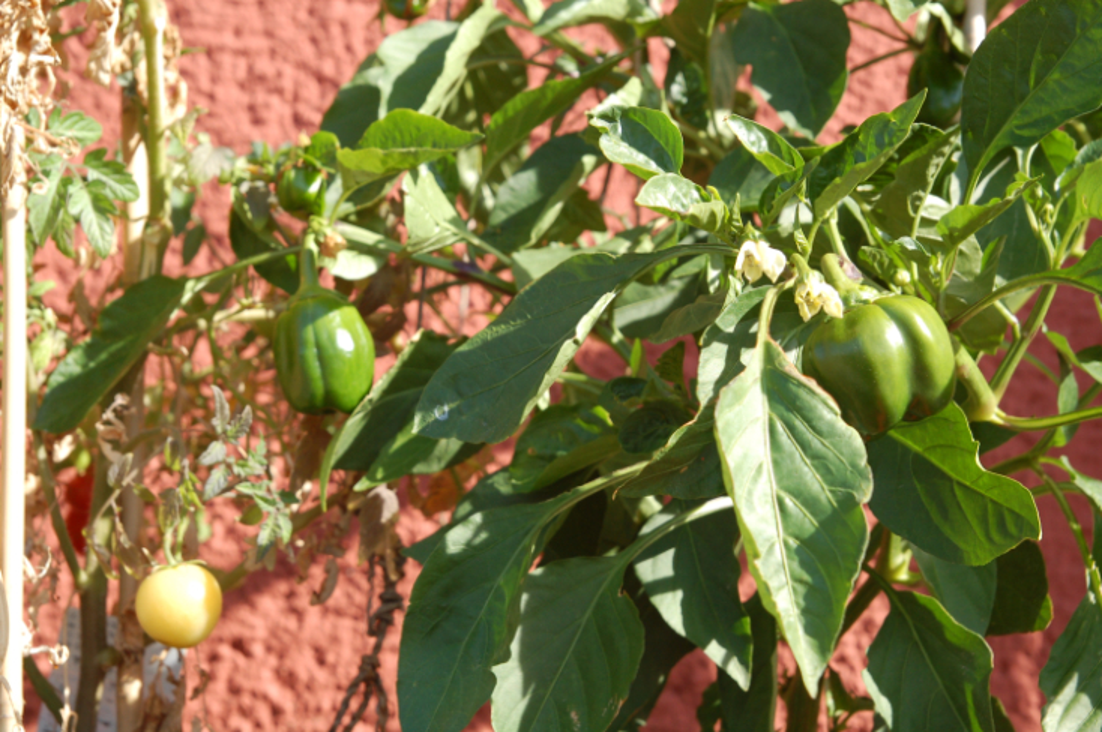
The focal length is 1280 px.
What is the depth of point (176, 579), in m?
0.802
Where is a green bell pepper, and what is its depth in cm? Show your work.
Pixel: (883, 362)
Edges: (802, 357), (955, 366)
Apparent size = √((955 - 802)² + (366 - 357)²) = 153 px
Physical size ≈ 7.2 cm
Distance = focal length × physical size / apparent size = 1280 × 7.2 / 153 = 60.2 cm
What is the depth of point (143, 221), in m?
0.910
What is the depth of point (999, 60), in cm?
68.4
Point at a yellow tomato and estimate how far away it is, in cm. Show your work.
Pixel: (179, 605)
Edges: (138, 621), (221, 588)
Apparent size = √((221 - 138)² + (621 - 588)²) = 89 px
Physical size ≈ 5.5 cm
Distance = focal length × physical size / apparent size = 1280 × 5.5 / 89 = 79.1 cm
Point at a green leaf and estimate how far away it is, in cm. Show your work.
Pixel: (794, 498)
Edges: (767, 339), (815, 687)
Apparent size = √((815 - 767)² + (687 - 339)²) = 351 px
Physical size ≈ 15.1 cm
Distance = focal length × physical size / apparent size = 1280 × 15.1 / 351 = 55.1 cm
